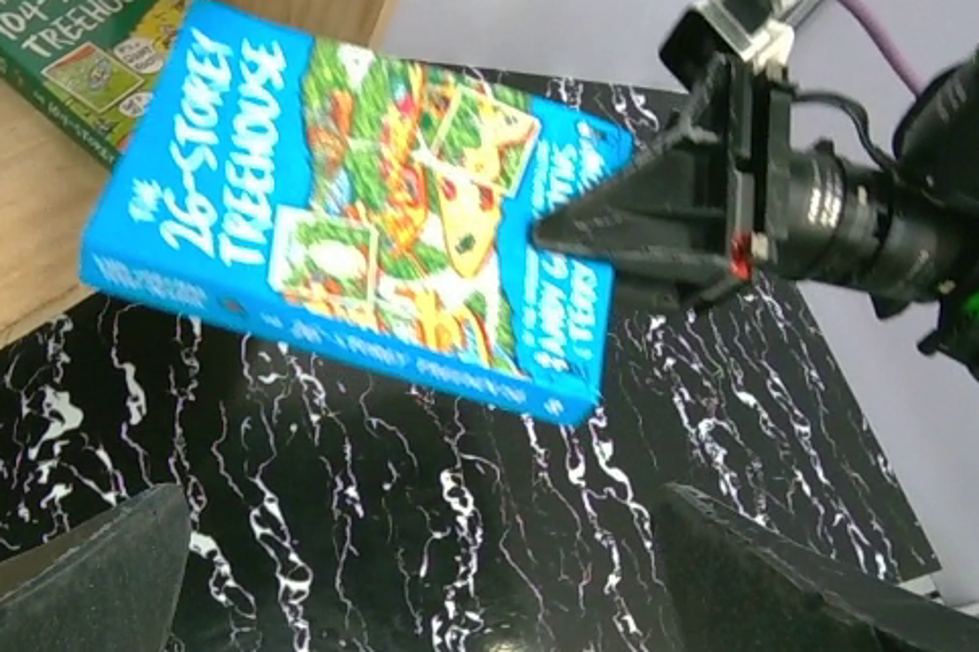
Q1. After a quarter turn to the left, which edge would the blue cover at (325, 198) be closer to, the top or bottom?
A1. Bottom.

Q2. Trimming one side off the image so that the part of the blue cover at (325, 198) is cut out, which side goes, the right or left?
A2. Left.

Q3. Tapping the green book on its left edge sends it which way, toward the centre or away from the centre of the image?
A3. Toward the centre.

